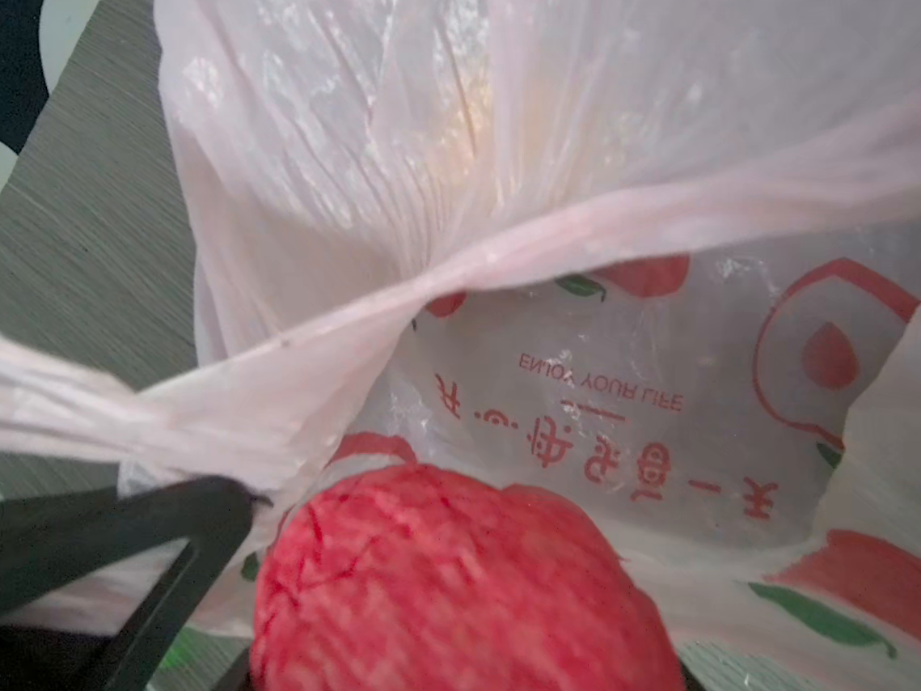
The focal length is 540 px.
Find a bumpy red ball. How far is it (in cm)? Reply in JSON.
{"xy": [451, 679], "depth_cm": 6.8}
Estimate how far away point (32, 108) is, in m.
0.39
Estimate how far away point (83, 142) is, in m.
0.33
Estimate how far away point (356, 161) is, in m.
0.14
